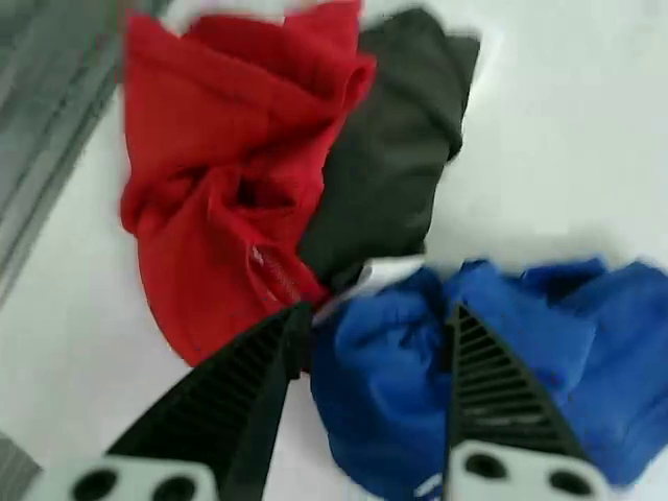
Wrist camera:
[request] How far away from the viewer does the crumpled blue shirt @ (553, 343) sit in inches? A rough figure will do. Digits only.
[reply] 7
[request] Can you tell how far the black shirt @ (396, 157) is from the camera in inches? A rough figure will do. Digits only.
[reply] 8
[request] Say how far the black shirt @ (396, 157) is from point (625, 413). Report lengths in inches. A rough figure will do. Digits only.
[reply] 6
[request] farther from camera: point (509, 36) or point (183, 144)?
[reply] point (509, 36)
[request] I'm wondering how far the crumpled blue shirt @ (553, 343) is from point (183, 144). Report lengths in inches. A rough figure will do. Digits only.
[reply] 7
[request] Quick one: point (502, 477) or point (395, 159), which is farther out from the camera?
[reply] point (395, 159)
